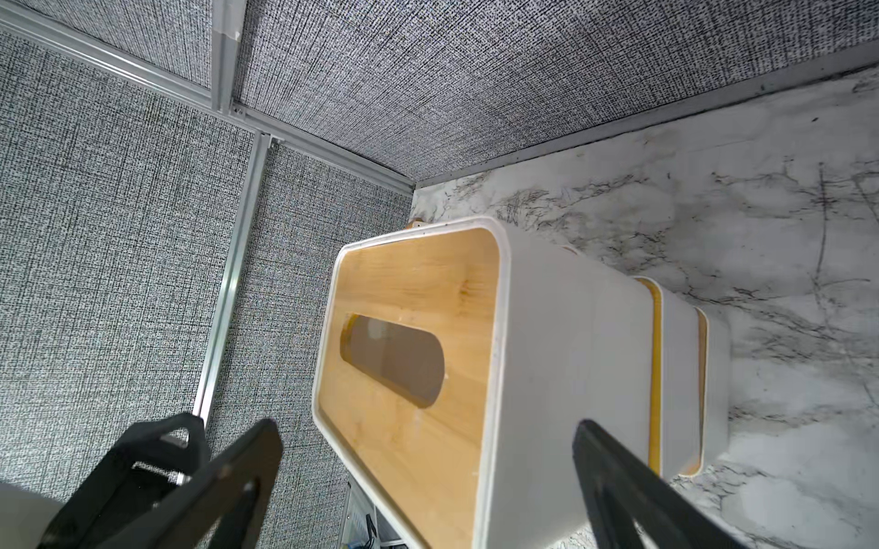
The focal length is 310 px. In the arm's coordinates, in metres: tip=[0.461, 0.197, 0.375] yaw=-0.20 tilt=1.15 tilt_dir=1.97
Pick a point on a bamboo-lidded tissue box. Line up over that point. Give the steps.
Bamboo-lidded tissue box: pixel (486, 340)
Going straight down, the gripper lands at: (480, 437)
Error right in the picture ≈ 0.006 m
Error up in the picture ≈ 0.030 m
Picture right, in the arm's axes = (cos(yaw), sin(yaw)) = (cos(-0.20), sin(-0.20)) = (0.980, -0.199)
Picture up, in the arm's axes = (-sin(yaw), cos(yaw)) = (0.199, 0.980)
Move = error right × picture right + error up × picture up = 0.006 × (0.980, -0.199) + 0.030 × (0.199, 0.980) = (0.012, 0.028) m
New position = tip + move = (0.461, 0.197) + (0.012, 0.028) = (0.473, 0.225) m
Length of the move = √(0.012² + 0.028²) = 0.030 m
Lined up to begin with (within 0.02 m)? 0.030 ≥ 0.02, so no
